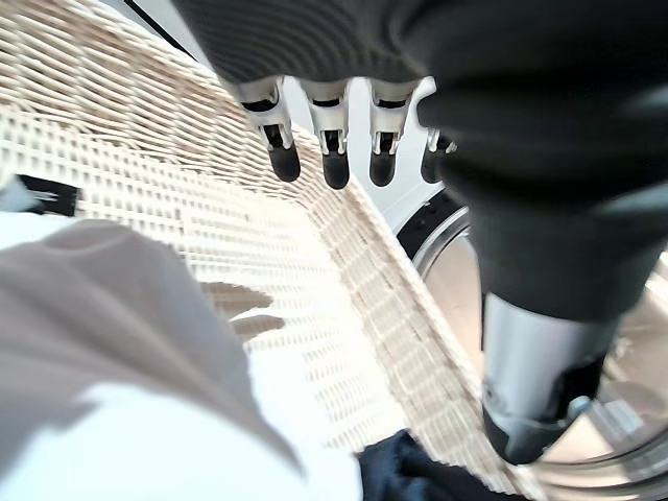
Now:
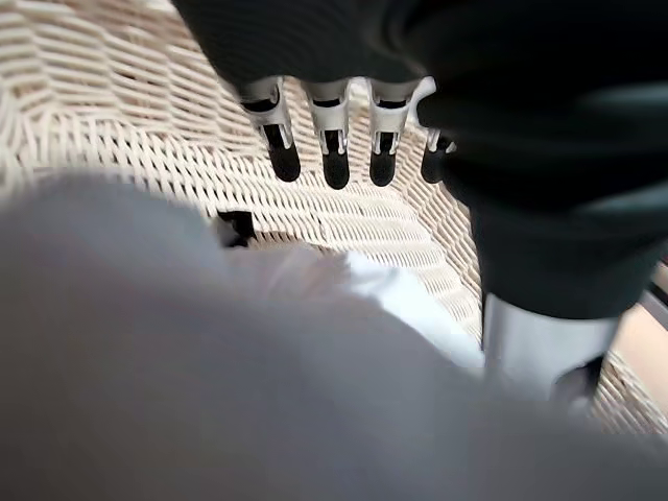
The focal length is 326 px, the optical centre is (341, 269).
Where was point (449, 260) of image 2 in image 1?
[341, 280]
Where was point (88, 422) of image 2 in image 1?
out of view
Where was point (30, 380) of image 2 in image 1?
out of view
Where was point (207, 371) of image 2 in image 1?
out of view
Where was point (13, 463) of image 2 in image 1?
out of view
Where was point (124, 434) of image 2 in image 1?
out of view
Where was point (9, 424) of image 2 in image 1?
out of view
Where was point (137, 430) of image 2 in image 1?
out of view
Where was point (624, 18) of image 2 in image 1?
on the gripper
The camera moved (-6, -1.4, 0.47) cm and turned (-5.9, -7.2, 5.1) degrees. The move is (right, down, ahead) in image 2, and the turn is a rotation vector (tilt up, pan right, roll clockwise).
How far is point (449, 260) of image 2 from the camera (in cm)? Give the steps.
In image 1: (341, 280)
Lens distortion: small
With the camera's turn undone = (341, 280) rotated by (5.9, 7.2, -5.1) degrees = (382, 244)
Shift in x = 382 - 449 = -67 px
Pixels from centre = 382 - 341 = 41 px
Depth = (focal length * move right - pixels from centre * move ahead) / shift = (326 * (-6) - 41 * 0.47) / (-67) = (-1956 - 19.27) / (-67) = -1975.27 / (-67) = 29.5 cm
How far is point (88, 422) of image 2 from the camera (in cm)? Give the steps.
In image 1: out of view, so can't triangulate
Estimated depth ~ 7.8 cm
